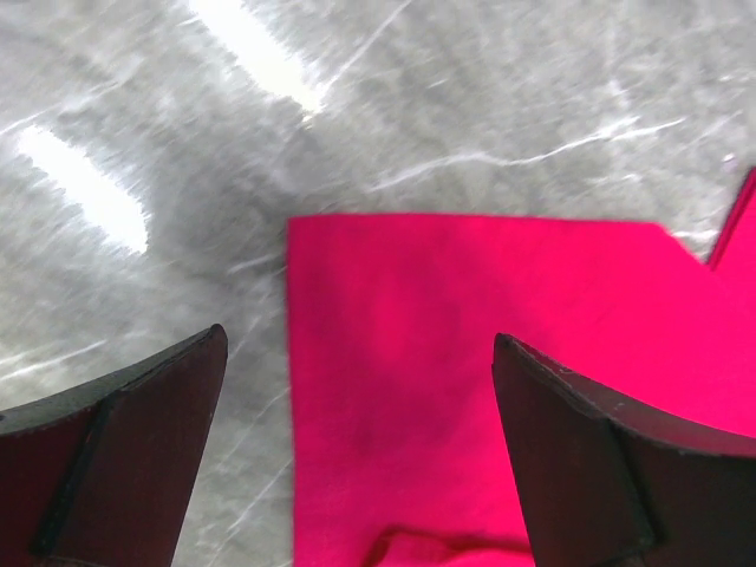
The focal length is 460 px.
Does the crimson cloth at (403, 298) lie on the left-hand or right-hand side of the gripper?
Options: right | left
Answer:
right
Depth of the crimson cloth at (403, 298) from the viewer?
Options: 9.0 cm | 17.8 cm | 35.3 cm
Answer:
17.8 cm
